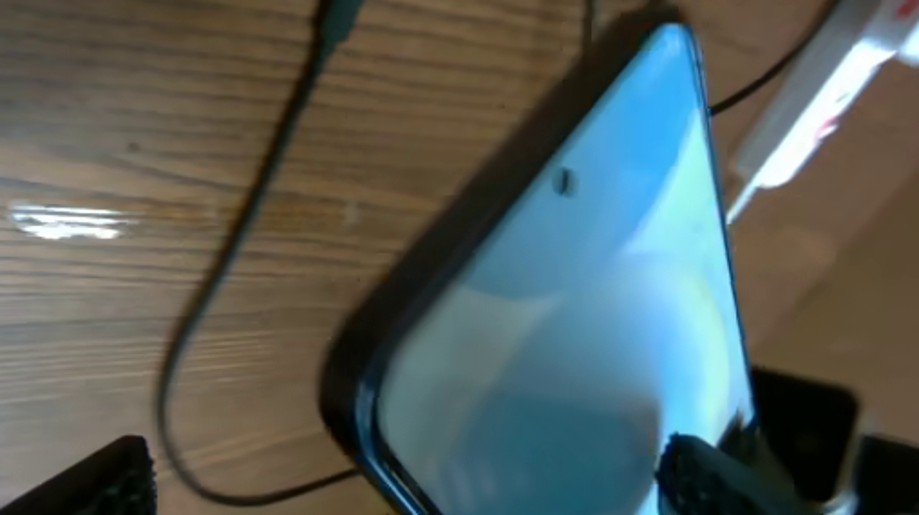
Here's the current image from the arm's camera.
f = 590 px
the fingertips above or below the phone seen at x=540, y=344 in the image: Below.
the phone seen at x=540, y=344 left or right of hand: Right.
